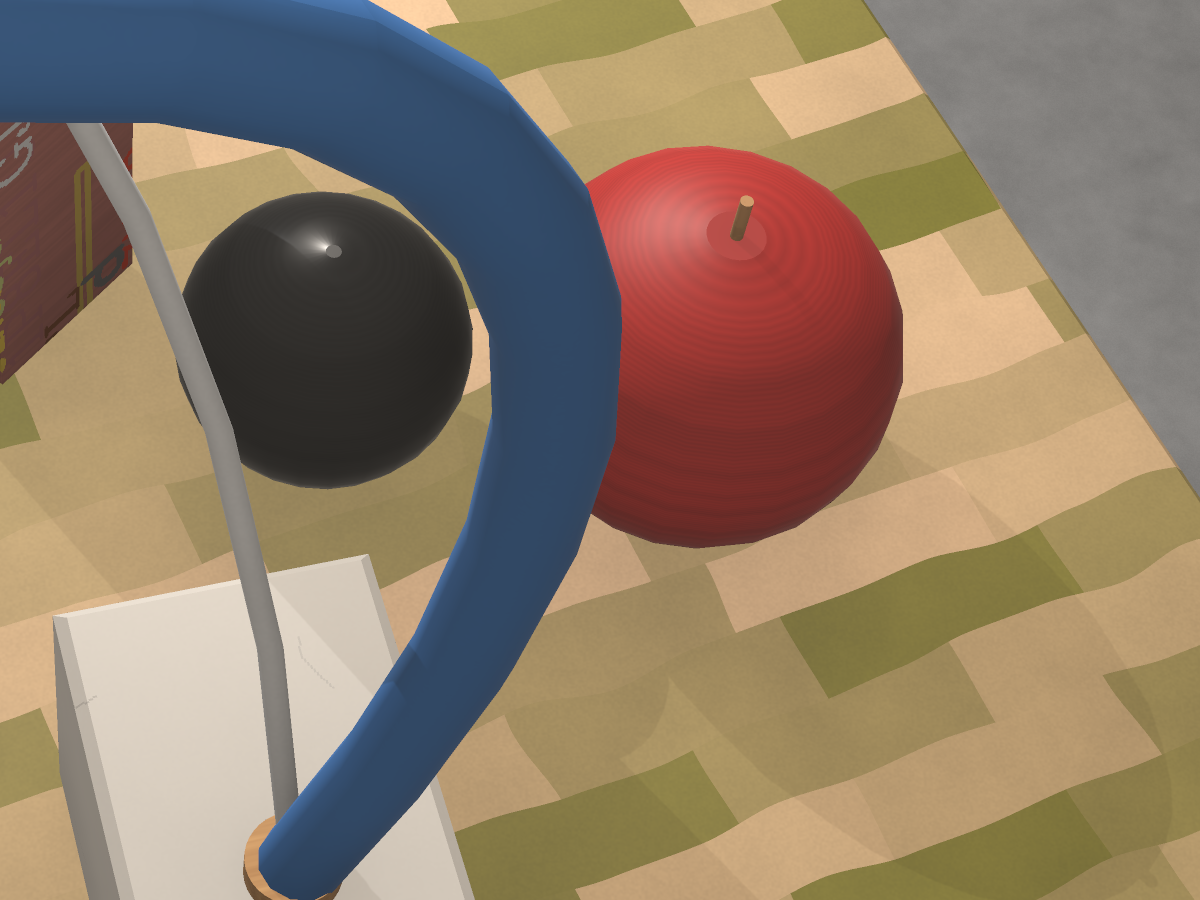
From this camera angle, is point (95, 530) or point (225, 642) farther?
point (95, 530)

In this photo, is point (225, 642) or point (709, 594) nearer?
point (225, 642)

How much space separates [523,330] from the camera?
0.844 ft

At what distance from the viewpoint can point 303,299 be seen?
0.496 meters

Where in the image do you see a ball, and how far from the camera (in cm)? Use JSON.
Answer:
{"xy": [330, 337], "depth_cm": 49.5}

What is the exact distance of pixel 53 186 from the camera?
509 millimetres

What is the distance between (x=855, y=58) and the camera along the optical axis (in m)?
0.621

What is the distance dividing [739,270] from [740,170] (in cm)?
2.5

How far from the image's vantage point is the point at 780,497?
503 mm

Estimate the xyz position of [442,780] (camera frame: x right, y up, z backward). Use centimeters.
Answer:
(-2.9, -6.1, -50.8)

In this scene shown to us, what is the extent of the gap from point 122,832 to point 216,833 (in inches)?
0.57

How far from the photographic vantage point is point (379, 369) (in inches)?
19.64

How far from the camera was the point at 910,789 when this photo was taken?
0.521 metres

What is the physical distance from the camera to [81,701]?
438mm

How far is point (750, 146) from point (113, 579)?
0.176 metres

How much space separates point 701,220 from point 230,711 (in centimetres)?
12.8

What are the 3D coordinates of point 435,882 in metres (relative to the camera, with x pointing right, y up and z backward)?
(-0.026, -0.068, -0.430)
